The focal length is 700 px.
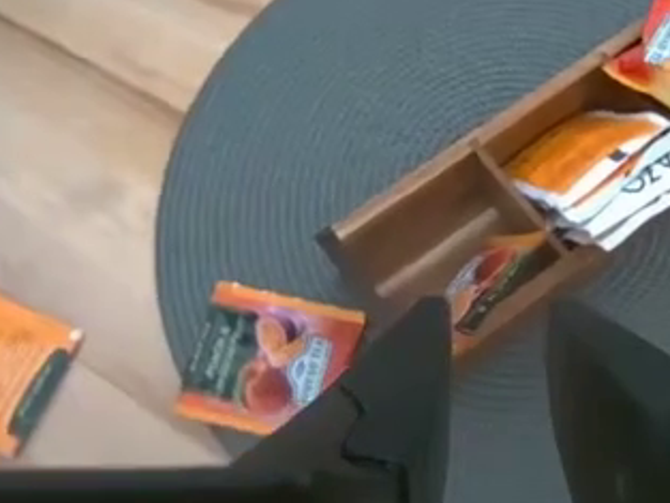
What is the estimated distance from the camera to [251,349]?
0.348 m

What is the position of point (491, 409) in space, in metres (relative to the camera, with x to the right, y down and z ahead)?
(0.073, 0.073, 0.317)

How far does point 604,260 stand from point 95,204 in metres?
0.271

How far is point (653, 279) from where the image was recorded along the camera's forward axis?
1.048 feet

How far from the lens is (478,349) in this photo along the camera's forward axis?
297 mm

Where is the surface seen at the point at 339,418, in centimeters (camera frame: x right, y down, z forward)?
(0.1, 1.6, 6.8)

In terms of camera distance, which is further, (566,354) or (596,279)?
(596,279)

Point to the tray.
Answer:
(435, 225)

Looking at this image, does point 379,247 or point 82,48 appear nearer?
point 379,247

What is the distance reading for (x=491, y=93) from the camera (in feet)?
1.209

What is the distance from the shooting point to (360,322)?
1.115 feet

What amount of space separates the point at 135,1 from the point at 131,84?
0.061m

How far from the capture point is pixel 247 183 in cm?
38.2

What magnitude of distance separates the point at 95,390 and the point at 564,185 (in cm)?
24.6

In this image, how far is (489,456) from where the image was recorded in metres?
0.311

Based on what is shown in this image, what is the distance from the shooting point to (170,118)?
0.406 m

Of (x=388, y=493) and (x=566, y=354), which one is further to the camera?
(x=566, y=354)

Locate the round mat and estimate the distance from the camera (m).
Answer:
(294, 75), 0.398 m

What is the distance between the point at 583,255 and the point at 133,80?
27.9 centimetres
